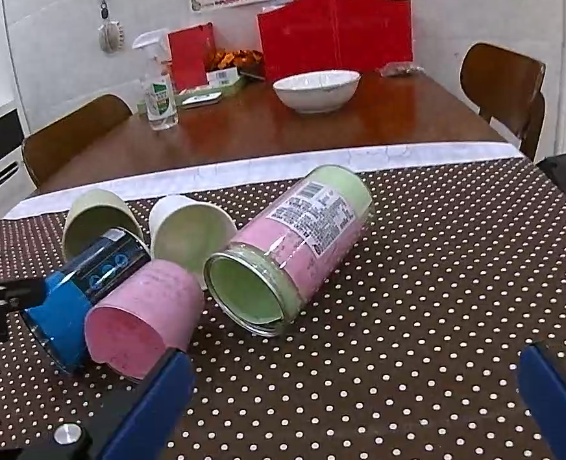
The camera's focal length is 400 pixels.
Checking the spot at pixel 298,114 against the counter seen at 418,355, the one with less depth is the counter seen at 418,355.
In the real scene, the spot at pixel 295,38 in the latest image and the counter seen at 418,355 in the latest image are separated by 98.7 centimetres, point to point.
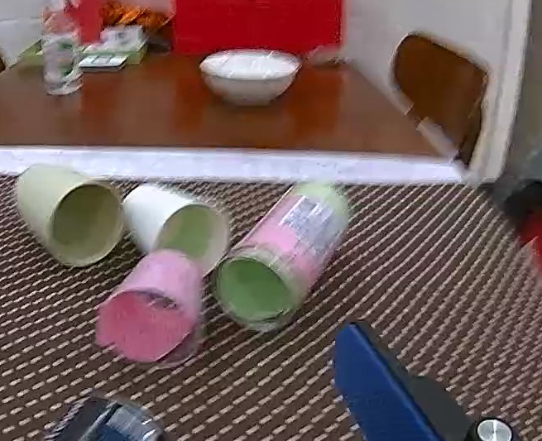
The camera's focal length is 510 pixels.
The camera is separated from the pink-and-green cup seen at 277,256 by 37.2 centimetres.
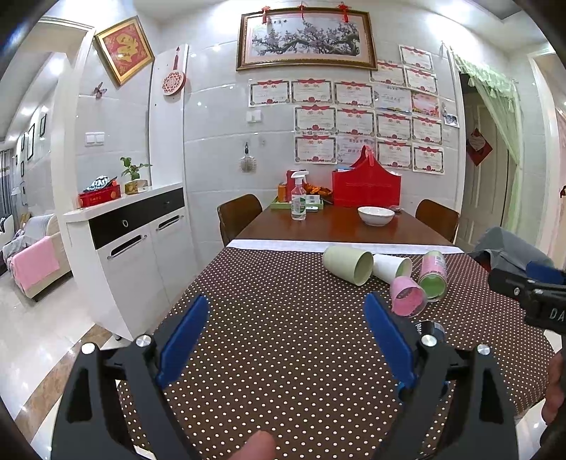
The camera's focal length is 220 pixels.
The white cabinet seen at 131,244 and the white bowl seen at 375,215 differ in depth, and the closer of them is the white bowl.
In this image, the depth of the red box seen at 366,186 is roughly 119.3 centimetres.
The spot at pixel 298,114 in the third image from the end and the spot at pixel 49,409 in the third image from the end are 64.8 centimetres apart.
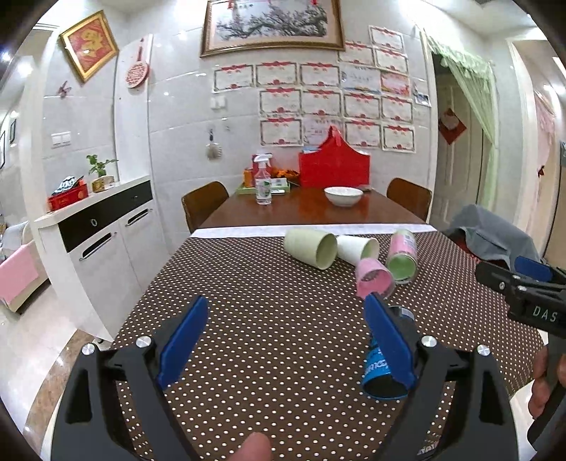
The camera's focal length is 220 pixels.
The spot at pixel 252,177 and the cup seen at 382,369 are 125.1 centimetres apart.
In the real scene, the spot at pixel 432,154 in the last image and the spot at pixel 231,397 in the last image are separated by 183.1 centimetres, point to point.
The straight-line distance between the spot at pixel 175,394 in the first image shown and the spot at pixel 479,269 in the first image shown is 25.9 centimetres.
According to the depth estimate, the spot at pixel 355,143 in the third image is 130.0 centimetres from the camera.
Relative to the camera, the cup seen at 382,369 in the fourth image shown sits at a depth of 18.6 centimetres.
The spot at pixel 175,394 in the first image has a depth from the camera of 10.5 centimetres.
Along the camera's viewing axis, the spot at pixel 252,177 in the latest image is 129.0 centimetres out.
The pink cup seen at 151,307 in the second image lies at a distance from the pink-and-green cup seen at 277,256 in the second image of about 9.7 centimetres.
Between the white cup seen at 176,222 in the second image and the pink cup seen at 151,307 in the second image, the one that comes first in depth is the pink cup.
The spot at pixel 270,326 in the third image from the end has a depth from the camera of 39.0 centimetres.
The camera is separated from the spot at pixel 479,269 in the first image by 28.7 centimetres.
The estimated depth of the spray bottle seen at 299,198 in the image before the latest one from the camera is 95.7 centimetres.
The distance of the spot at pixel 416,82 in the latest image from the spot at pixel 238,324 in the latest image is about 182.9 centimetres.
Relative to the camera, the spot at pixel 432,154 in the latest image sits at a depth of 130.8 centimetres.
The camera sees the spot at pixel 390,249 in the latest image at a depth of 43.2 centimetres.
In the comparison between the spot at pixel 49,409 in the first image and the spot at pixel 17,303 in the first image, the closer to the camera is the spot at pixel 17,303 in the first image.
